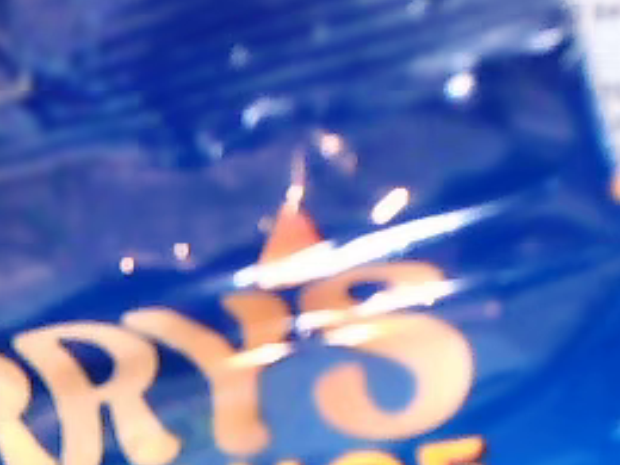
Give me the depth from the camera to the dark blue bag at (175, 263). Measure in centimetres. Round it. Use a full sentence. From the lens, the dark blue bag at (175, 263) is about 10 centimetres away.
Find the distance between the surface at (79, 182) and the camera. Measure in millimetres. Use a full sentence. The range from the camera to the surface at (79, 182) is 100 millimetres.
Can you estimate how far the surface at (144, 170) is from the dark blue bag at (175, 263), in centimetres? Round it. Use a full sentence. Measured in 3D, the distance from the dark blue bag at (175, 263) to the surface at (144, 170) is 1 centimetre.
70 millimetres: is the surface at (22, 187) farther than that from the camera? Yes.
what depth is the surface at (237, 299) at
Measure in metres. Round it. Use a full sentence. The range from the camera to the surface at (237, 299) is 0.10 metres.
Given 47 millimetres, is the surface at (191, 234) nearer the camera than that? No.
